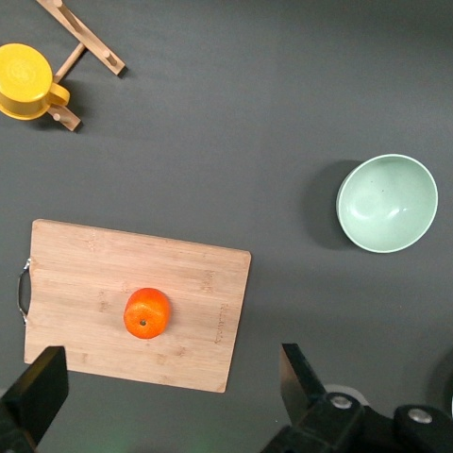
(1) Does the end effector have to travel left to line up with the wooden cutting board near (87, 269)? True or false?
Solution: true
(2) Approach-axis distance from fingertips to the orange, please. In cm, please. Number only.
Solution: 34.2
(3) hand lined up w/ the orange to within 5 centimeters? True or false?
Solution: false
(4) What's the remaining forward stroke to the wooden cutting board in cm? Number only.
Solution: 39.5
